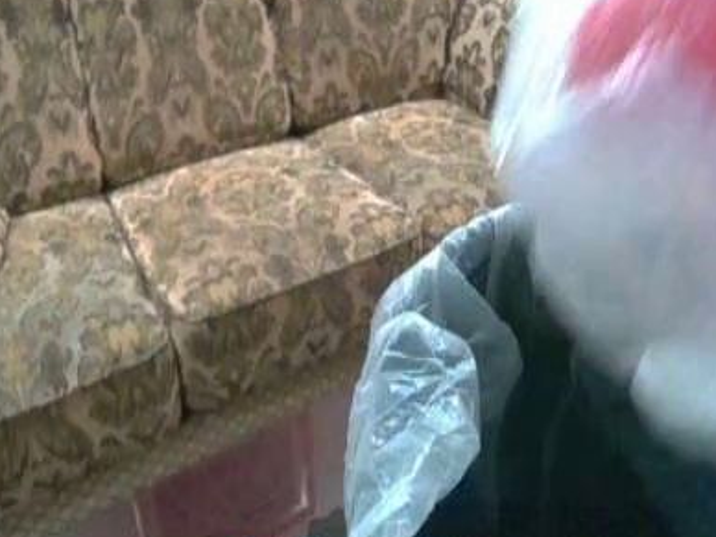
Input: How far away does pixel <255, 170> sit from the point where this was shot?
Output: 151.7cm
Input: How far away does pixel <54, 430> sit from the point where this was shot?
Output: 98.2cm
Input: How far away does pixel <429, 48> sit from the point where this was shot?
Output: 191.5cm
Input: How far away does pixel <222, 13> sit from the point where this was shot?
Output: 159.8cm
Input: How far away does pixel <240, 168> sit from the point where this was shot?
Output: 153.7cm
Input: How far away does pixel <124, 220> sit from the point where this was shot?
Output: 137.9cm
